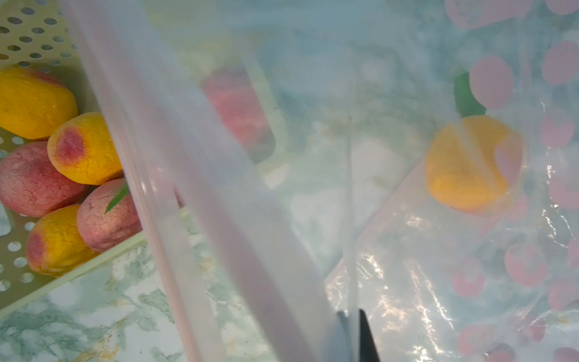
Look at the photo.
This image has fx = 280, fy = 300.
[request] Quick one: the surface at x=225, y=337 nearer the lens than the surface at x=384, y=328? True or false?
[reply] false
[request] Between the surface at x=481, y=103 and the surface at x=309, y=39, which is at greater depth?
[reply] the surface at x=309, y=39
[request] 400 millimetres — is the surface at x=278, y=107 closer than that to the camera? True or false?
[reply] true
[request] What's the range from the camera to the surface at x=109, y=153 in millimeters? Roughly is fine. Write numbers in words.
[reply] two hundred ninety millimetres
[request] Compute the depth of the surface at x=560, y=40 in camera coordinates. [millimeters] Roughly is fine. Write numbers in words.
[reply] two hundred four millimetres
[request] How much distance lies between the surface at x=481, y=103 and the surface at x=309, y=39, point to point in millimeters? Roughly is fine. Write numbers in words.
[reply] one hundred seventy-one millimetres
